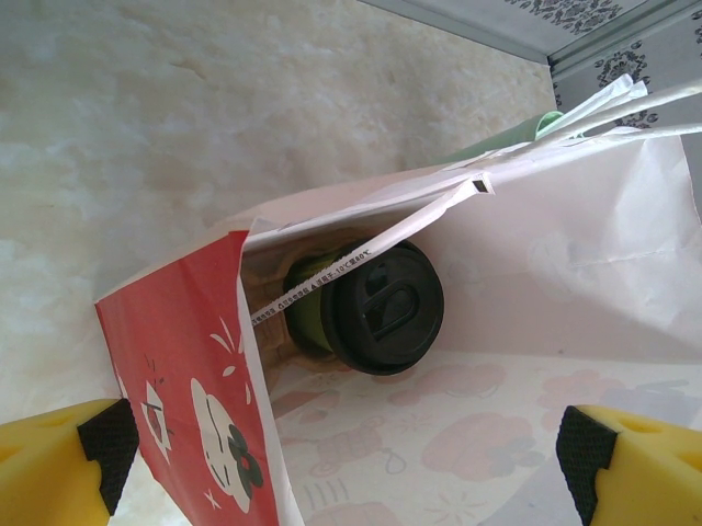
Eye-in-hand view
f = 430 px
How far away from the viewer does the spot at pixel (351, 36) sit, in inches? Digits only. 17.8
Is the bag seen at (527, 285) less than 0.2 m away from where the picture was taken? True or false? False.
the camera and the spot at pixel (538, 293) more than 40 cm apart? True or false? False.
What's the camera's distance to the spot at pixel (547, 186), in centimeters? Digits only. 23.4
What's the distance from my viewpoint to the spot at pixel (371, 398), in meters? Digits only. 0.284
